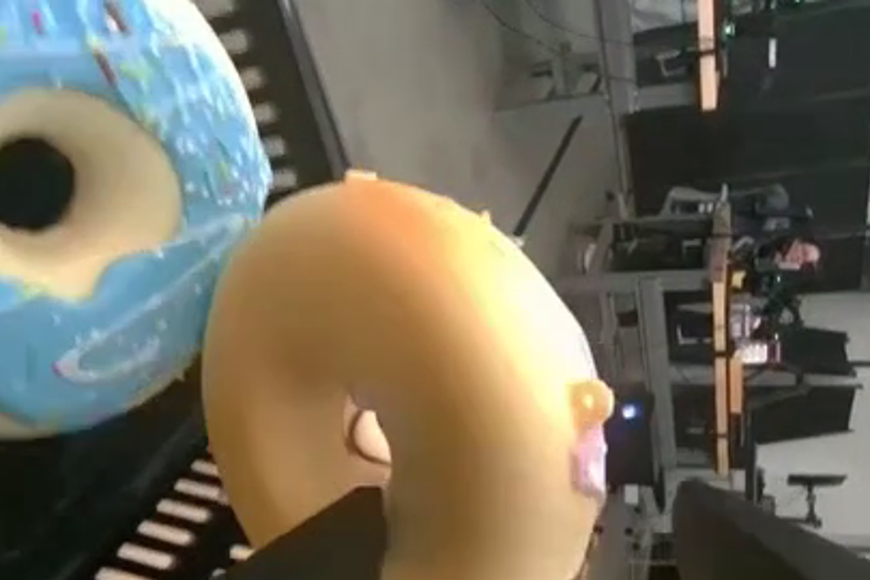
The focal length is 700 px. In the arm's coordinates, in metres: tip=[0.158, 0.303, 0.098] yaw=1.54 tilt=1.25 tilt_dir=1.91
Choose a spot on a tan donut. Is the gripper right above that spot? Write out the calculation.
Tan donut: at (407, 419)
Where the gripper would land: (57, 487)
Gap right in the image: about -0.015 m (measured in the arm's xy plane; from this camera angle, the point appears right of the landing spot)
Gap up in the image: about 0.016 m
Image right, in the arm's axes = (cos(yaw), sin(yaw)) = (cos(1.54), sin(1.54)) = (0.031, 1.000)
Image up, in the arm's axes = (-sin(yaw), cos(yaw)) = (-1.000, 0.031)
Move = gap right * image right + gap up * image up = -0.015 * (0.031, 1.000) + 0.016 * (-1.000, 0.031) = (-0.016, -0.015) m
Goal = tip + move = (0.158, 0.303) + (-0.016, -0.015) = (0.142, 0.288) m
Length of the move = sqrt((-0.016)^2 + (-0.015)^2) = 0.022 m
Lined up (within 0.02 m)? 0.022 >= 0.02, so no
